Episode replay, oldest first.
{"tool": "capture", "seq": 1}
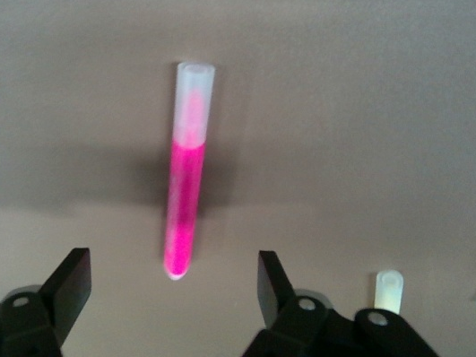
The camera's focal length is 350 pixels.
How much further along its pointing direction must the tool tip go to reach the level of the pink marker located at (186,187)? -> 0.015m
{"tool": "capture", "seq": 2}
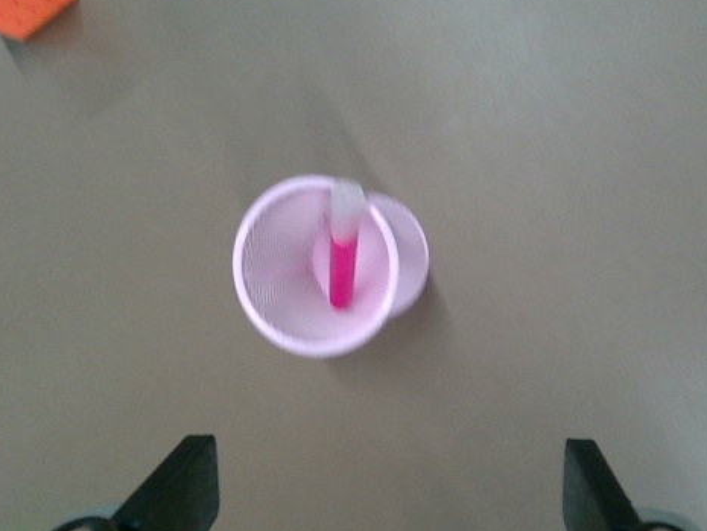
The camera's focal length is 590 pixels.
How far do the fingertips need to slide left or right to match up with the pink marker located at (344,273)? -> 0.039m left
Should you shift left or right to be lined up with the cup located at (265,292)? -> left
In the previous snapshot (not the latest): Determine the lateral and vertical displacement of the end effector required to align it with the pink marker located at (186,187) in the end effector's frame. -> 0.006m right, then 0.040m up
